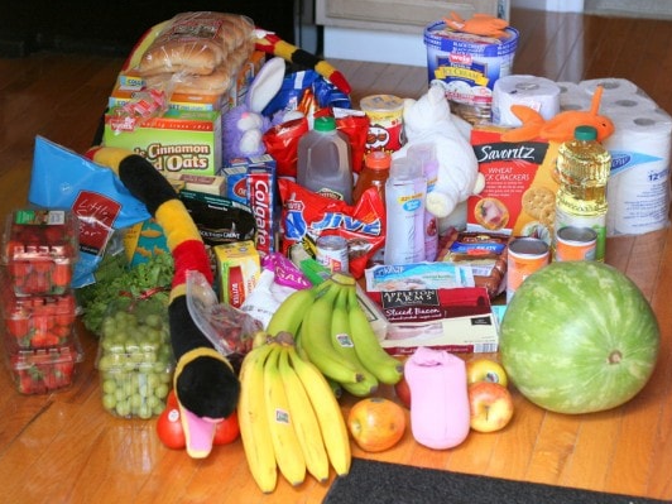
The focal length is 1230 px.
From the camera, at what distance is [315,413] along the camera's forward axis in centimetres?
214

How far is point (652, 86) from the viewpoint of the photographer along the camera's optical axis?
4036mm

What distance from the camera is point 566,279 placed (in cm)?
223

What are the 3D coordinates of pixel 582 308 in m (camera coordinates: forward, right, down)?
(2.18, 0.44, 0.10)

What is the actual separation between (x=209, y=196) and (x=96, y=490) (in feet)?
2.94

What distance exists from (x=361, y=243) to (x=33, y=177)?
762 millimetres

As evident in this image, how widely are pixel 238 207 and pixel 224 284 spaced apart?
24 cm

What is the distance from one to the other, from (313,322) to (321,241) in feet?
1.43

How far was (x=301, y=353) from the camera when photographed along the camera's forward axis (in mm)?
2231

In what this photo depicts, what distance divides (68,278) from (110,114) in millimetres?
718

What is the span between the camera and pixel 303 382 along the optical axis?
2.16 meters

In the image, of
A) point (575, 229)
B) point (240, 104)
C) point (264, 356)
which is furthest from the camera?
point (240, 104)

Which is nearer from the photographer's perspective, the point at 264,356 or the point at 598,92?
the point at 264,356

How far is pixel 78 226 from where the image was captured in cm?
255

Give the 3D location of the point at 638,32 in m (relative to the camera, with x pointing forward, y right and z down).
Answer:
(4.63, 1.14, -0.83)

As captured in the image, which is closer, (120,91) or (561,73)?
(120,91)

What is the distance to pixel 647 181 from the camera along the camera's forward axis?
2946 mm

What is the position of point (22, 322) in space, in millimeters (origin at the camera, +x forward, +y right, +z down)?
(2327, -591, 133)

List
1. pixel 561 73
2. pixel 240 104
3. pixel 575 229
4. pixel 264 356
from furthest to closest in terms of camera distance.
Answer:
pixel 561 73, pixel 240 104, pixel 575 229, pixel 264 356

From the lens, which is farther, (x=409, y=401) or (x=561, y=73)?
(x=561, y=73)

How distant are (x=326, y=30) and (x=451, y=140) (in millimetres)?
1520

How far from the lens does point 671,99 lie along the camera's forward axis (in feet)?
12.8

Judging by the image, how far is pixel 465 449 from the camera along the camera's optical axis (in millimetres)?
2213
